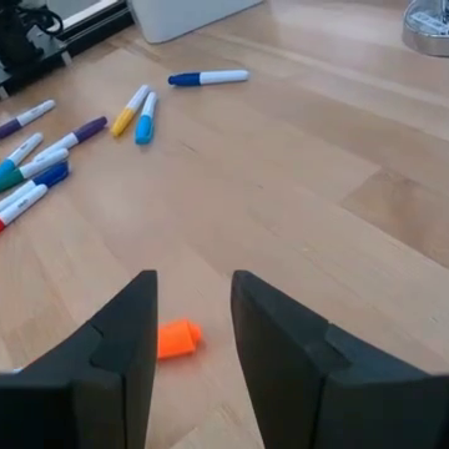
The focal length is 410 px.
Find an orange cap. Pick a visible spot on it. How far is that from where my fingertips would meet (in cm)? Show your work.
Where the fingertips would meet: at (204, 295), depth ≈ 10.9 cm
Orange cap: at (178, 337), depth ≈ 22.6 cm
Ahead = object depth - fingertip depth = 22.6 - 10.9 = 11.7 cm
Right of the fingertips ≈ -0.3 cm
Down from the fingertips ≈ 4.3 cm
Distance = sqrt(ahead^2 + right^2 + down^2) = sqrt(11.7^2 + (-0.3)^2 + 4.3^2) = 12.5 cm
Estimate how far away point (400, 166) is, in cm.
27.8
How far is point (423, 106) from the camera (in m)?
0.313
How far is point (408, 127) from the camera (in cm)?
30.2
